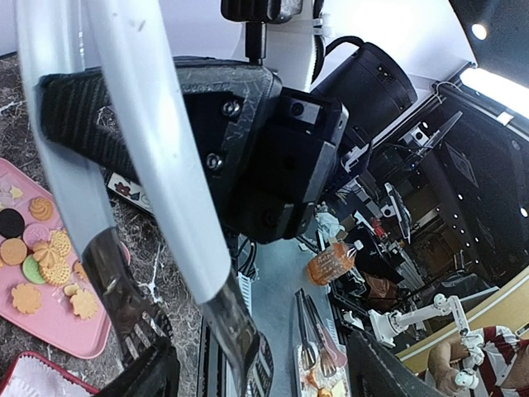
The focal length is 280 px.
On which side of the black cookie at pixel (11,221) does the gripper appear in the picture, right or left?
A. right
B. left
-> A.
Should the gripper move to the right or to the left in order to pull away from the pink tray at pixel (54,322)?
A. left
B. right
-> B.
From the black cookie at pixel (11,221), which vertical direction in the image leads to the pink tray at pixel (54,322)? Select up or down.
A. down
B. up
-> A.
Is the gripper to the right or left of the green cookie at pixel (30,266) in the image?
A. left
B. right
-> B.
